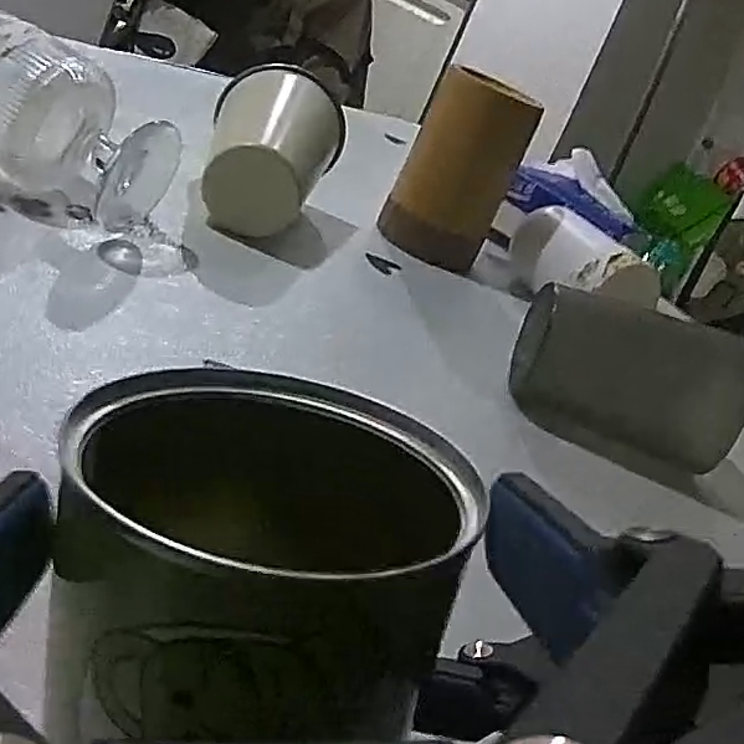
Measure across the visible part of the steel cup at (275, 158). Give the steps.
True size ≈ 6.8 cm
Edge pixels: (212, 124), (318, 182)
Size in pixels = √((318 - 212)² + (182 - 124)²) = 121 px
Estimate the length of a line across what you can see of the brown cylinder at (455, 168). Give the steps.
True size ≈ 6.8 cm
Edge pixels: (410, 148), (506, 191)
Size in pixels = √((506 - 410)² + (191 - 148)²) = 105 px
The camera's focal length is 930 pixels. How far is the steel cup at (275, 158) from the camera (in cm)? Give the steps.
Distance from the camera = focal length · true size / size in pixels = 930 · 6.8 / 121 = 52.3 cm
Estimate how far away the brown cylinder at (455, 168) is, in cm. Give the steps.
Distance from the camera = focal length · true size / size in pixels = 930 · 6.8 / 105 = 60.2 cm
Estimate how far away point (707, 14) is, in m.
1.98
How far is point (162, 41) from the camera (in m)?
1.42
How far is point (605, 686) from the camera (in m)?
0.07
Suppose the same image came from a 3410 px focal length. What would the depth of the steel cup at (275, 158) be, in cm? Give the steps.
Distance from the camera = focal length · true size / size in pixels = 3410 · 6.8 / 121 = 191.6 cm
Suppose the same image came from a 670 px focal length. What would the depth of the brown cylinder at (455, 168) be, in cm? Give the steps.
Distance from the camera = focal length · true size / size in pixels = 670 · 6.8 / 105 = 43.4 cm
